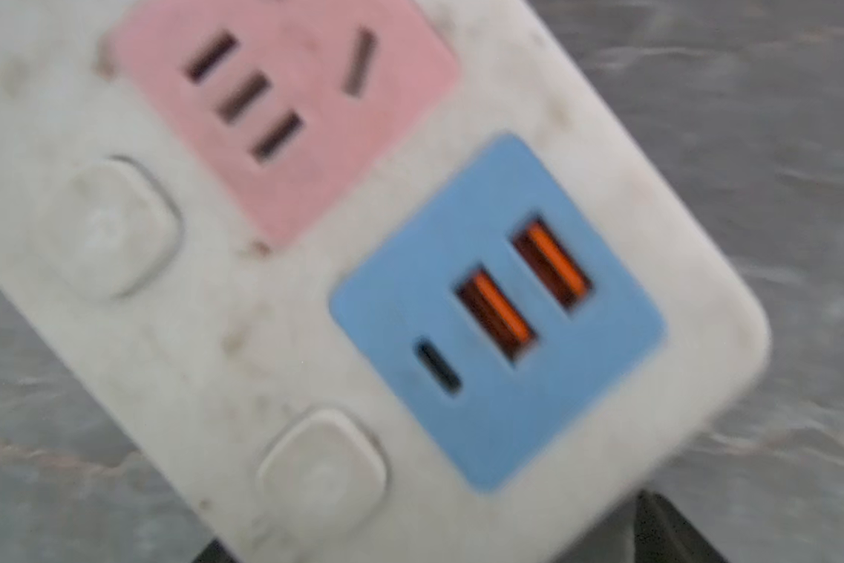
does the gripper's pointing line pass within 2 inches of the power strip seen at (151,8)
no
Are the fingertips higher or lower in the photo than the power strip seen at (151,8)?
lower
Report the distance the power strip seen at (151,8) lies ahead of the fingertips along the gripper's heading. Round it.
about 0.01 meters
